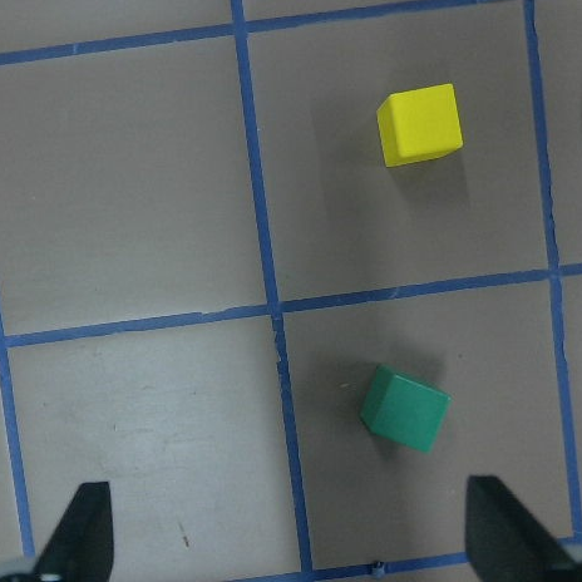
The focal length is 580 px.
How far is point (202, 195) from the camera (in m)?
0.50
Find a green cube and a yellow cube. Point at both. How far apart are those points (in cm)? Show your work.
Green cube: at (404, 409), depth ≈ 45.4 cm
Yellow cube: at (418, 121), depth ≈ 44.7 cm
Difference across the image ≈ 22.3 cm
Depth difference = 45.4 - 44.7 = 0.7 cm
Distance = √(difference across the image² + depth difference²) = √(22.3² + 0.7²) = 22.3 cm
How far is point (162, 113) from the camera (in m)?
0.49
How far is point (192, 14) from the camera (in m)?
0.49
